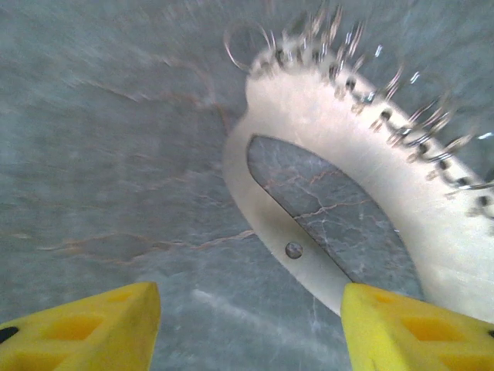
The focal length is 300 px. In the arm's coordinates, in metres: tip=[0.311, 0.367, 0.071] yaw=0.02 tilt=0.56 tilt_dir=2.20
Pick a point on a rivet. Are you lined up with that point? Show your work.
Rivet: pixel (293, 250)
Spot straight below the gripper: (287, 257)
Error right in the image: about 0.002 m
Error up in the image: about 0.004 m
Image right, in the arm's axes = (cos(yaw), sin(yaw)) = (cos(0.02), sin(0.02)) = (1.000, 0.020)
Image up, in the arm's axes = (-sin(yaw), cos(yaw)) = (-0.020, 1.000)
Move = error right * image right + error up * image up = 0.002 * (1.000, 0.020) + 0.004 * (-0.020, 1.000) = (0.002, 0.004) m
Target = tip + move = (0.311, 0.367) + (0.002, 0.004) = (0.313, 0.371) m
Length of the move = sqrt(0.002^2 + 0.004^2) = 0.004 m
Lined up (within 0.02 m)? 0.004 < 0.02, so yes
